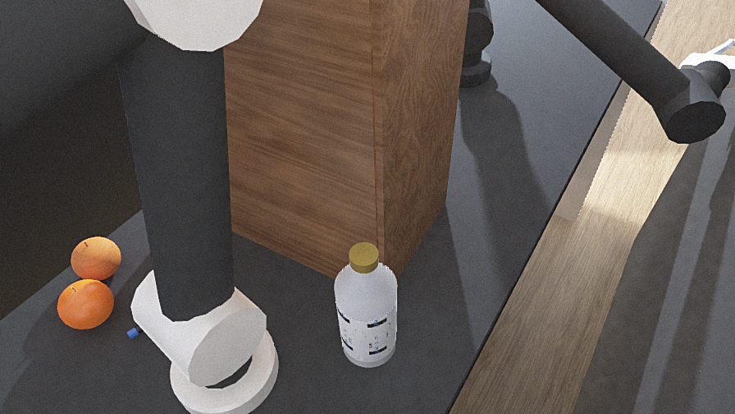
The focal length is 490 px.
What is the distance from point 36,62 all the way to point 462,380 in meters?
0.523

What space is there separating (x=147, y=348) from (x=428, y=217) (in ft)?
1.373

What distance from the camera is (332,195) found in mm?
564

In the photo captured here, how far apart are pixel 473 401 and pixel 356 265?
108.8cm

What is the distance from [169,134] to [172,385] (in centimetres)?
34.6

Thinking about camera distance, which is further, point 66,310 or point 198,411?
point 66,310

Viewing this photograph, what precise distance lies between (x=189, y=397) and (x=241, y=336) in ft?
0.405

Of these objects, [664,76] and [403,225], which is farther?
[664,76]

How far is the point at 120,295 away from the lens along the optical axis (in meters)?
0.690

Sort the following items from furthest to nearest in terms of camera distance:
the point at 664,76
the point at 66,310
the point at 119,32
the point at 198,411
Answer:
the point at 664,76, the point at 66,310, the point at 198,411, the point at 119,32

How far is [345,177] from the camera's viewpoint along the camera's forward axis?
53.0 cm

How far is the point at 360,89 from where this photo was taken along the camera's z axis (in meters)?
0.436

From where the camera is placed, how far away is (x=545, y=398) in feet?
4.607

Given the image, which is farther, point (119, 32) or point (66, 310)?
point (66, 310)

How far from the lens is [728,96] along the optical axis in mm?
1136

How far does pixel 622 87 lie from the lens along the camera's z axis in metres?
1.436

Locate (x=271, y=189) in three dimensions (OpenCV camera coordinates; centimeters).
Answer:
(-12.0, -2.2, 62.2)

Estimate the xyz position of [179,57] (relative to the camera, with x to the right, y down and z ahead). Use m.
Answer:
(-0.121, -0.096, 0.317)

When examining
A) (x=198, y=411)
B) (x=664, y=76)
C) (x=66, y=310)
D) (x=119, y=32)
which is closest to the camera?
(x=119, y=32)

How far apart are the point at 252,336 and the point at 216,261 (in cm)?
11.5

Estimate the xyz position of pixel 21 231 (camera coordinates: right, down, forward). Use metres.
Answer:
(-0.629, 0.044, 0.898)

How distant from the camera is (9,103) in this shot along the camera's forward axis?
0.848ft

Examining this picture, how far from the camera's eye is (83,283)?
63.5cm
